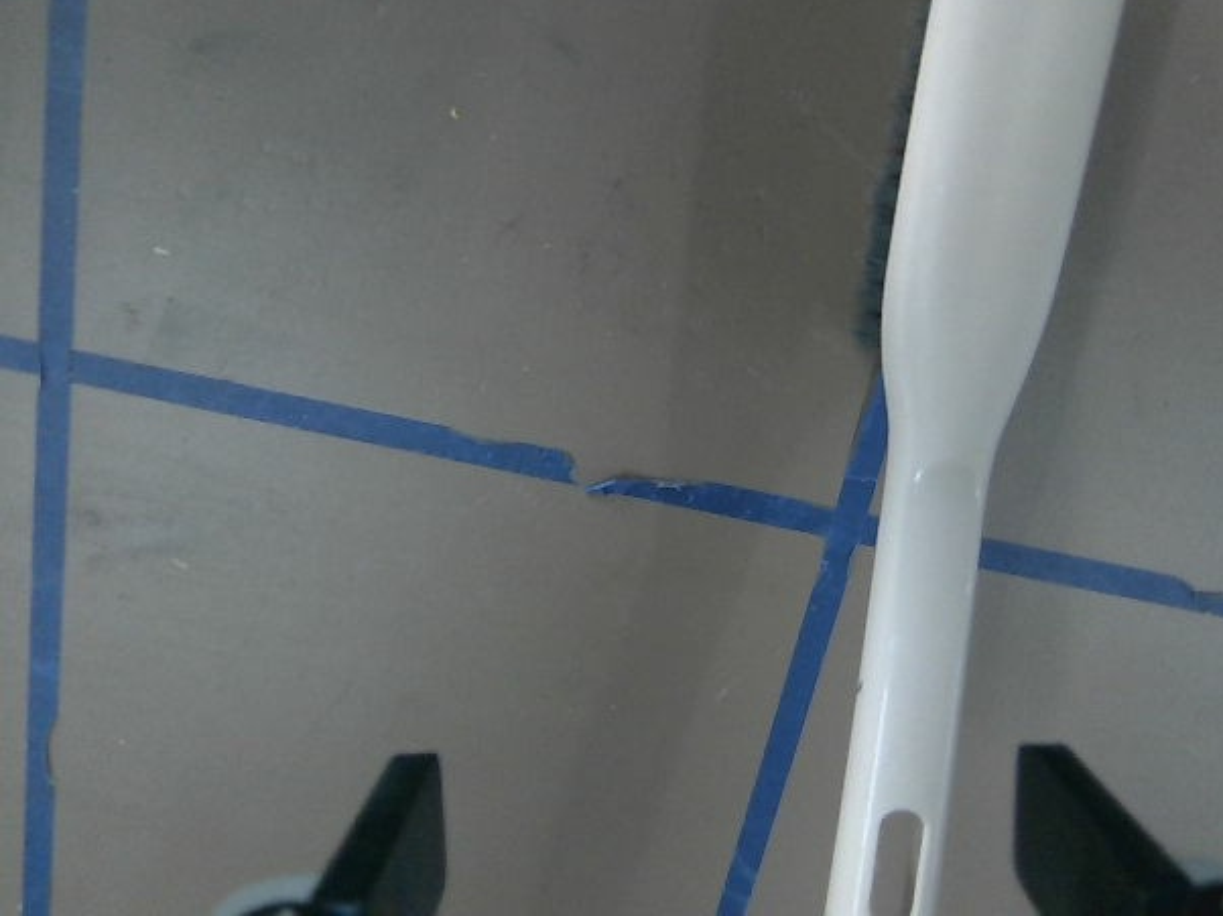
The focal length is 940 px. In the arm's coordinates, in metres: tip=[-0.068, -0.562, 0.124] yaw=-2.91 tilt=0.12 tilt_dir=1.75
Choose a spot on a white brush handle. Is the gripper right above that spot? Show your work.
White brush handle: at (1022, 23)
Spot straight below the gripper: (699, 528)
Error right in the image ≈ 0.068 m
Error up in the image ≈ 0.130 m
Image right, in the arm's axes = (cos(yaw), sin(yaw)) = (cos(-2.91), sin(-2.91)) = (-0.973, -0.230)
Image up, in the arm's axes = (-sin(yaw), cos(yaw)) = (0.230, -0.973)
Move = error right × image right + error up × image up = 0.068 × (-0.973, -0.230) + 0.130 × (0.230, -0.973) = (-0.036, -0.142) m
Goal = tip + move = (-0.068, -0.562) + (-0.036, -0.142) = (-0.104, -0.704) m
Distance to move = √((-0.036)² + (-0.142)²) = 0.146 m
Lined up (within 0.02 m)? 0.146 ≥ 0.02, so no
